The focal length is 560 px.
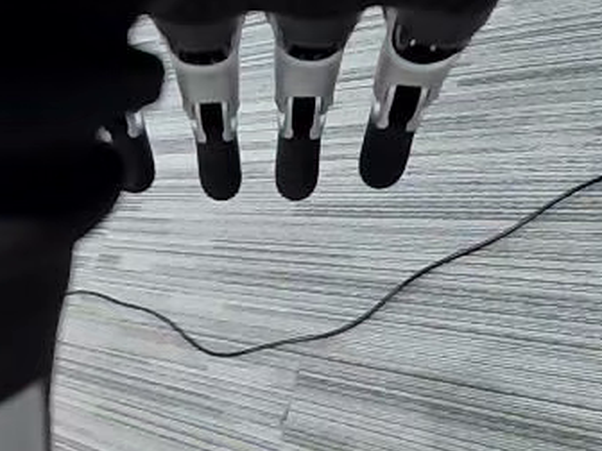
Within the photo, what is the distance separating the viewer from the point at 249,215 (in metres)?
0.82

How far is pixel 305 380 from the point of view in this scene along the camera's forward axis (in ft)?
2.21

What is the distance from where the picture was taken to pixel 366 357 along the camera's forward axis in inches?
25.52

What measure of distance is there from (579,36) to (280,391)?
542 millimetres

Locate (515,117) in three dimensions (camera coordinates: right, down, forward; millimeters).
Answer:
(248, -122, 682)

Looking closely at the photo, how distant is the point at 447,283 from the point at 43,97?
0.62m

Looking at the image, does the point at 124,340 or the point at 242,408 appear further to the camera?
the point at 124,340

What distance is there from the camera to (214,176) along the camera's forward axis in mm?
199

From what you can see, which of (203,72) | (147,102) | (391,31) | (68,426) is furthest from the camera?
(68,426)

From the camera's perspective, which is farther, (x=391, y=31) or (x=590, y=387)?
(x=590, y=387)

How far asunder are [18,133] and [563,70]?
721 mm

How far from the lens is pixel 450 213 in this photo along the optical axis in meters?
0.67

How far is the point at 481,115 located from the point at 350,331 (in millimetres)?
304

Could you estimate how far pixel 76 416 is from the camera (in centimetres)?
83.1

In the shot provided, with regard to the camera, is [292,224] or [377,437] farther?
[292,224]

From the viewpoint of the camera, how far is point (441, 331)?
618 millimetres

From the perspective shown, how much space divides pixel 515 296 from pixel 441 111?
0.26 m

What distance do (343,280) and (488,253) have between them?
0.577ft

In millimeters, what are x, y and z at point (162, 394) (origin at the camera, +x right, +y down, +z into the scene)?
(-198, 242, 770)

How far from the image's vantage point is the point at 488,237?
63.8cm

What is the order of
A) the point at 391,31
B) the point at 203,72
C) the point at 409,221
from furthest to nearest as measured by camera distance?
the point at 409,221, the point at 203,72, the point at 391,31

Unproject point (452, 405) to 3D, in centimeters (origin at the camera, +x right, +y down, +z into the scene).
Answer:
(16.1, 19.1, 57.9)

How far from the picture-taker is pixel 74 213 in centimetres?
6.3
